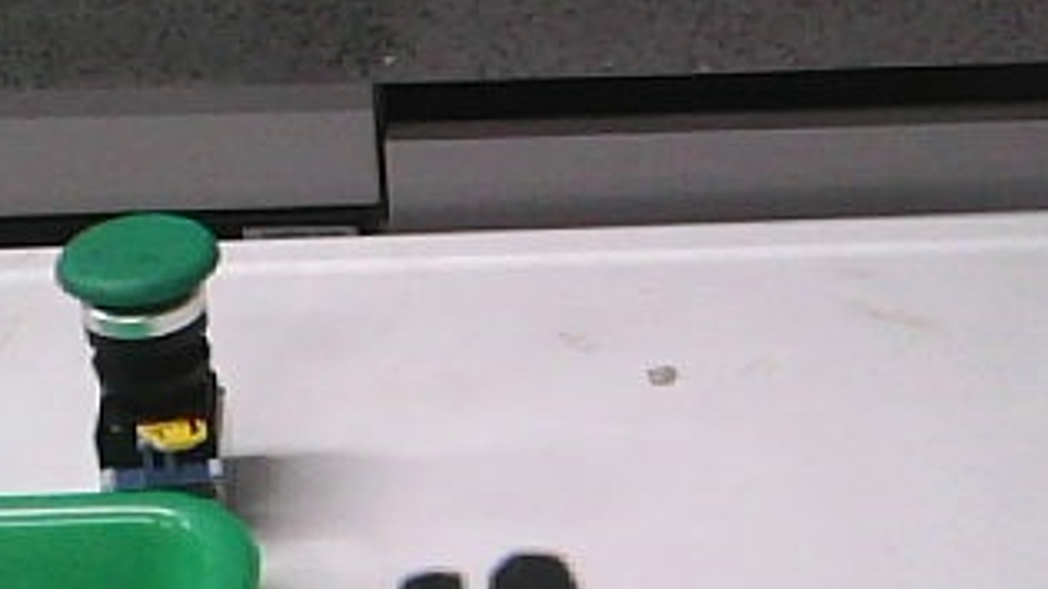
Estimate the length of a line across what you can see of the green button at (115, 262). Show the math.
Actual size ≈ 3.7 cm
Edge pixels: (58, 262), (214, 262)
Size in the image = 214 - 58 = 156 px
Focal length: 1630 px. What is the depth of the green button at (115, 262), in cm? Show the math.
Depth = focal length · actual size / size in the image = 1630 · 3.7 / 156 = 38.7 cm
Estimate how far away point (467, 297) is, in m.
0.524
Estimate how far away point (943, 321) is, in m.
0.500
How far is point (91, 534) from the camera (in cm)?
38.3
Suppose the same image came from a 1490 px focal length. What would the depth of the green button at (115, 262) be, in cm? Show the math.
Depth = focal length · actual size / size in the image = 1490 · 3.7 / 156 = 35.3 cm
